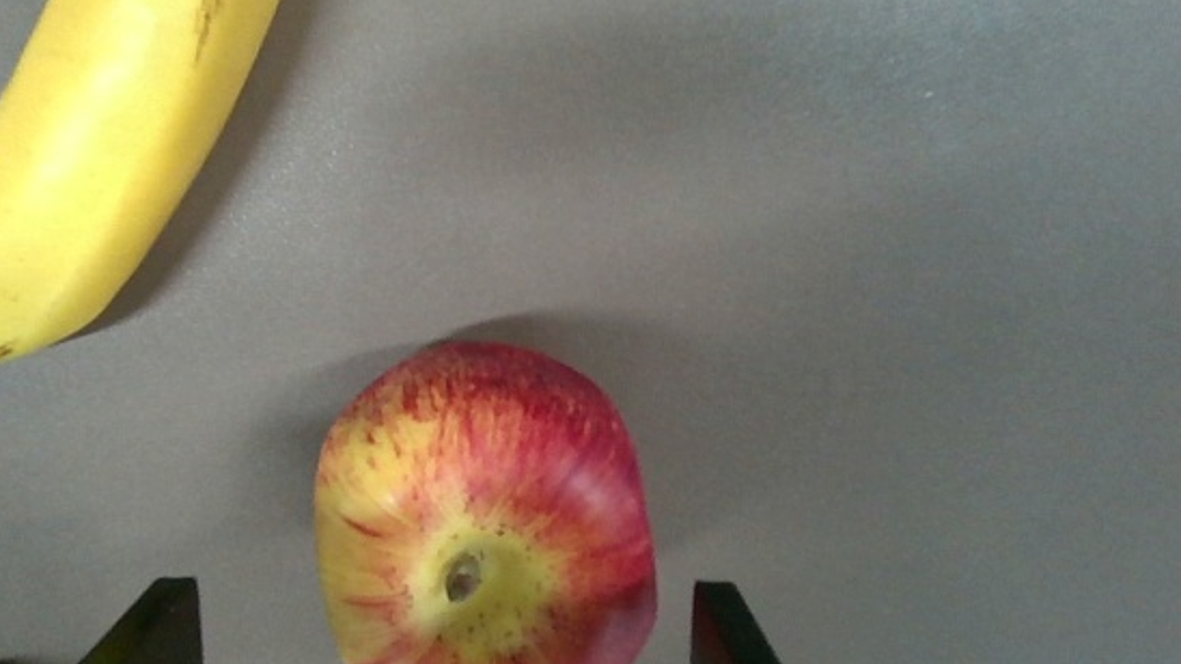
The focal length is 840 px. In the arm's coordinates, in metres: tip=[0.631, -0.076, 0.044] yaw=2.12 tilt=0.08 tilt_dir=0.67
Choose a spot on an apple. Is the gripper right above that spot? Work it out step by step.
Apple: pixel (485, 531)
Where the gripper would land: (445, 626)
Gap right in the picture ≈ 0.008 m
Gap up in the picture ≈ 0.026 m
Picture right, in the arm's axes = (cos(yaw), sin(yaw)) = (cos(2.12), sin(2.12)) = (-0.522, 0.853)
Picture up, in the arm's axes = (-sin(yaw), cos(yaw)) = (-0.853, -0.522)
Move = gap right × picture right + gap up × picture up = 0.008 × (-0.522, 0.853) + 0.026 × (-0.853, -0.522) = (-0.026, -0.007) m
Goal = tip + move = (0.631, -0.076) + (-0.026, -0.007) = (0.605, -0.083) m
Distance to move = √((-0.026)² + (-0.007)²) = 0.027 m
Lined up (within 0.02 m)? 0.027 ≥ 0.02, so no
